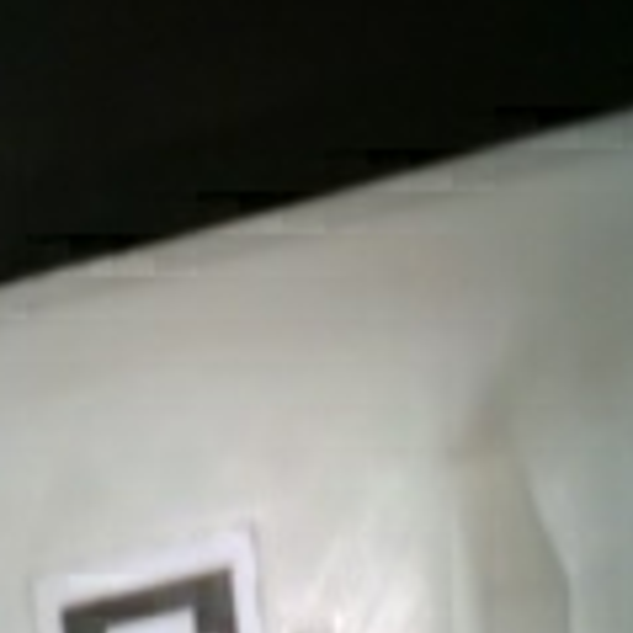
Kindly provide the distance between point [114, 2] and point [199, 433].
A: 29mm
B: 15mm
A: 29mm
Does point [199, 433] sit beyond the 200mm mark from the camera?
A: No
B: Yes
A: No
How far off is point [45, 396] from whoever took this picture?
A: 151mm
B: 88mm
B: 88mm
